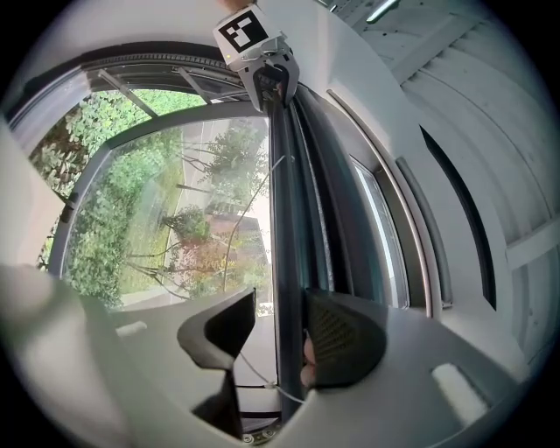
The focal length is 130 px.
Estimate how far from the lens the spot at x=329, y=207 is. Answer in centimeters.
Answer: 12.9
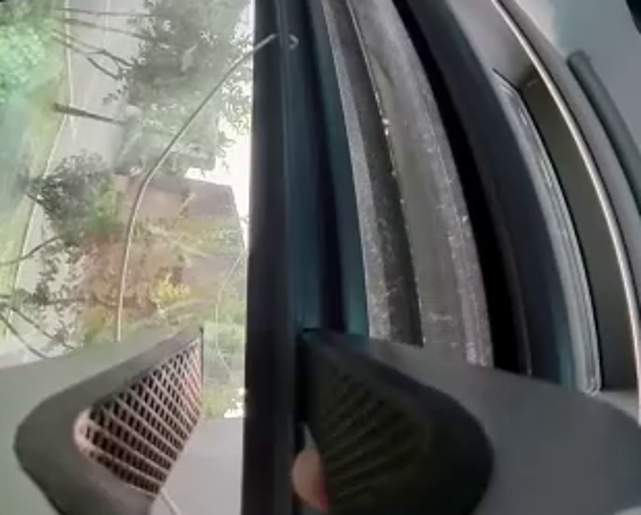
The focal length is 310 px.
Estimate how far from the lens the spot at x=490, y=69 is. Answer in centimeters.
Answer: 21.9
